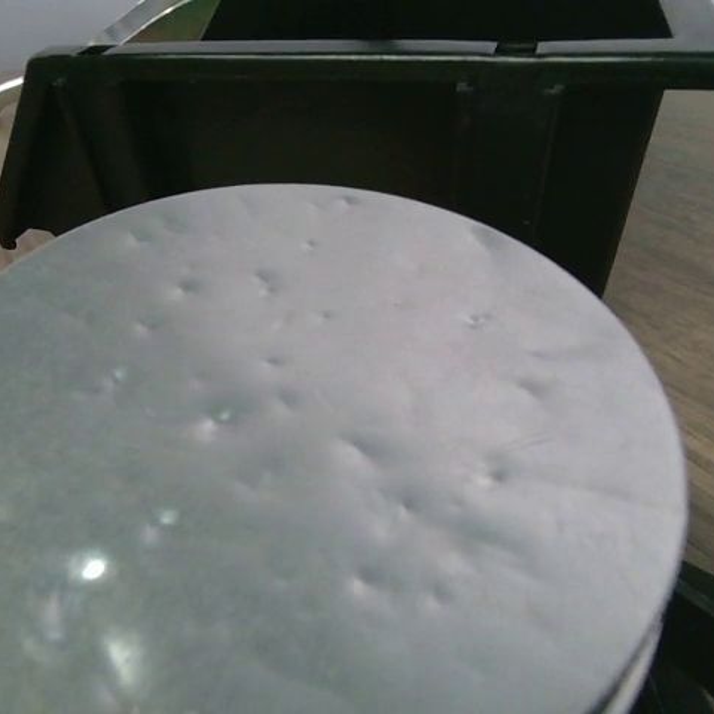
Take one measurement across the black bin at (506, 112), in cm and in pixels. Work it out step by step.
True size ≈ 14.8 cm
Edge pixels: (9, 147), (646, 147)
Apparent size = 646 − 9 = 637 px
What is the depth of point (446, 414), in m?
0.055
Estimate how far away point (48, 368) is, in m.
0.061
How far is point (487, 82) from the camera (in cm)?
10.1
